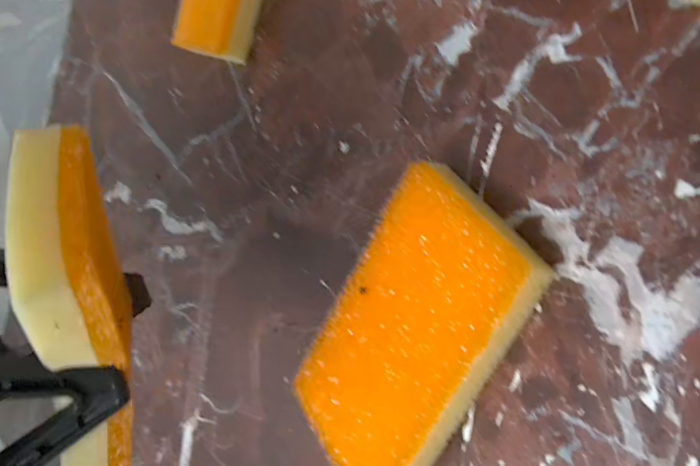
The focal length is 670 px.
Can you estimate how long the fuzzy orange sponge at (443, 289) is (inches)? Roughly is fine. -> 5in.
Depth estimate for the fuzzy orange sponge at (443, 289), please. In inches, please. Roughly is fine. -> 10in.
